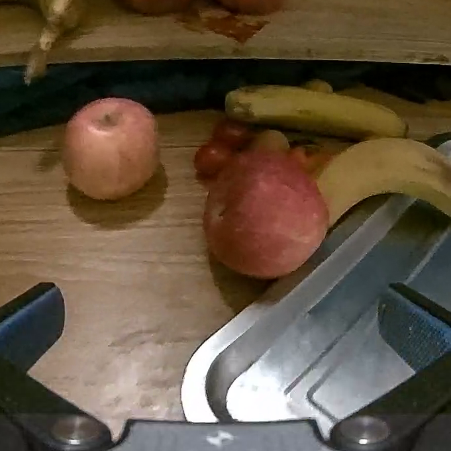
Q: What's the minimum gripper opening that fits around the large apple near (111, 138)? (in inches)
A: 2.3 inches
